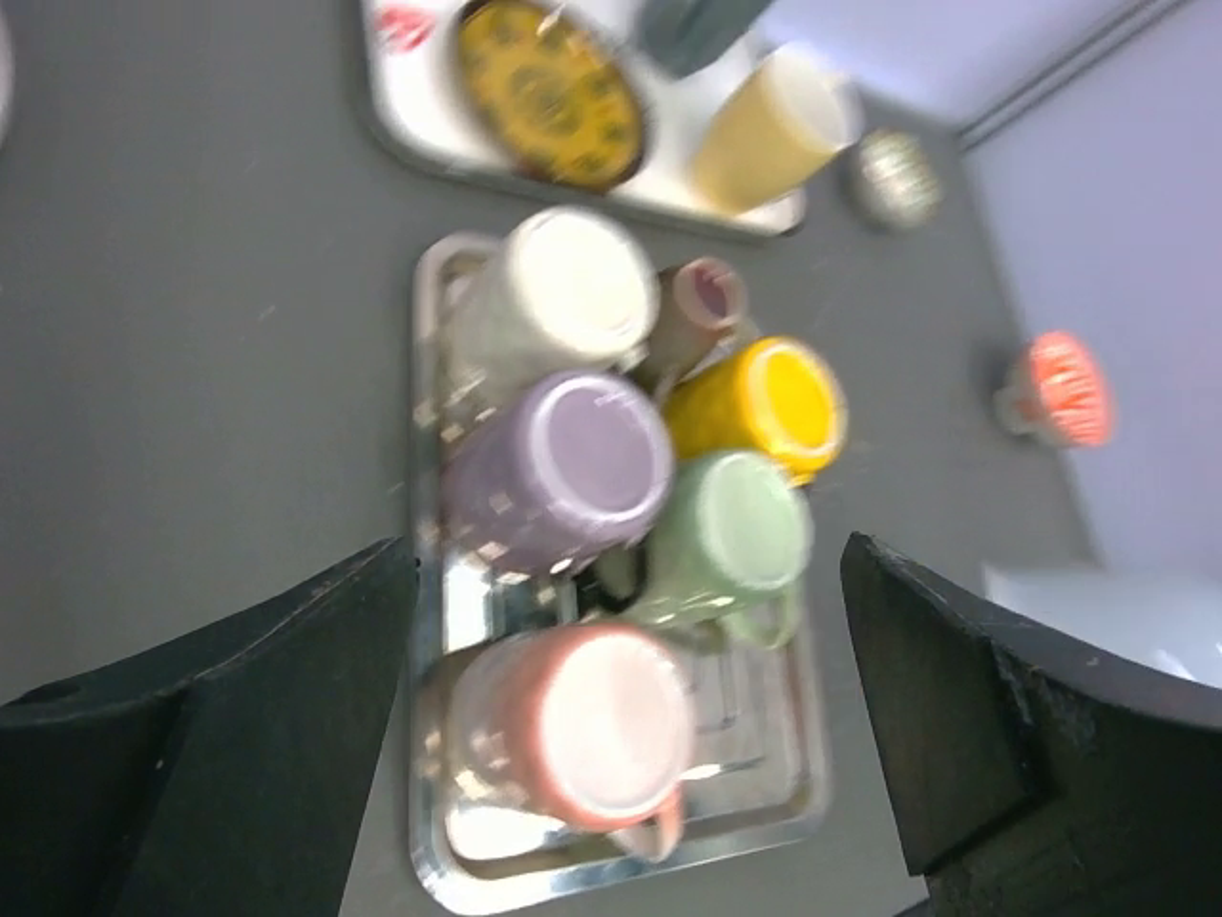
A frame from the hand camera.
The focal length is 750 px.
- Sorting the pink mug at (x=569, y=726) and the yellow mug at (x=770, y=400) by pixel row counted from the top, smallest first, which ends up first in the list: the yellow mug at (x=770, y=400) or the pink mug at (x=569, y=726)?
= the yellow mug
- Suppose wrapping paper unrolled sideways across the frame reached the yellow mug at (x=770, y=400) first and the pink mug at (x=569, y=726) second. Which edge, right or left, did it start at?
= right
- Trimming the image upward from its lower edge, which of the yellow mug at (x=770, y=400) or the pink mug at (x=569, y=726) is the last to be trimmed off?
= the yellow mug
